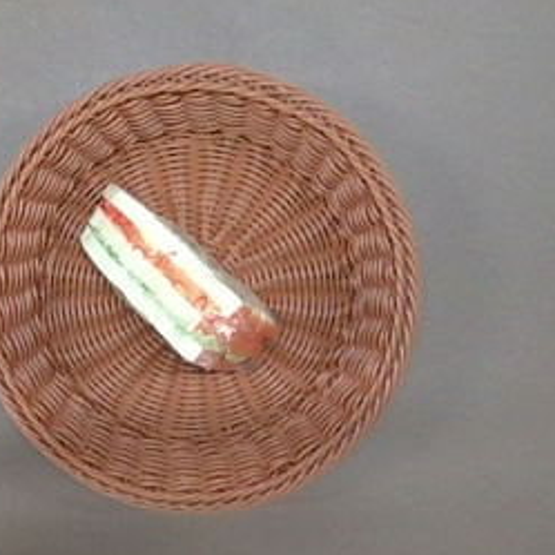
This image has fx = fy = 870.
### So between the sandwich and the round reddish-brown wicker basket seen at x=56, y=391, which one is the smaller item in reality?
the sandwich

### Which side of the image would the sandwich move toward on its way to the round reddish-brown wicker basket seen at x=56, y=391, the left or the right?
left

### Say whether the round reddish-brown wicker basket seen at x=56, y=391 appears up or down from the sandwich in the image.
down

